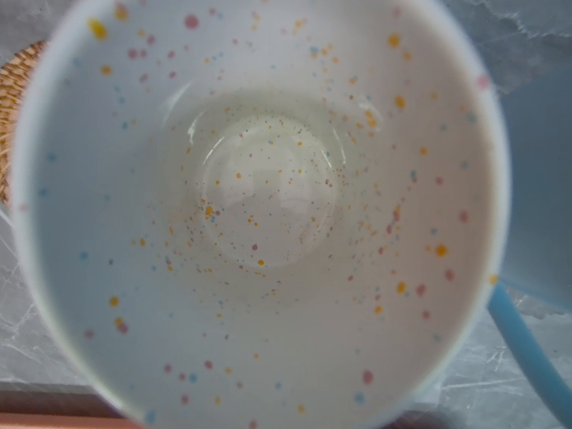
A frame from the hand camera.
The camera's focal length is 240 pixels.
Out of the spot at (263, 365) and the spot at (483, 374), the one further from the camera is the spot at (483, 374).
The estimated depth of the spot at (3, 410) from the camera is 147 millimeters.
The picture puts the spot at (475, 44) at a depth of 144 millimeters.
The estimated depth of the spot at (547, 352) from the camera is 164 millimeters.
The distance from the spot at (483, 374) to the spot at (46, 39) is 327 millimeters.
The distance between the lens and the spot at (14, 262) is 140 millimeters.
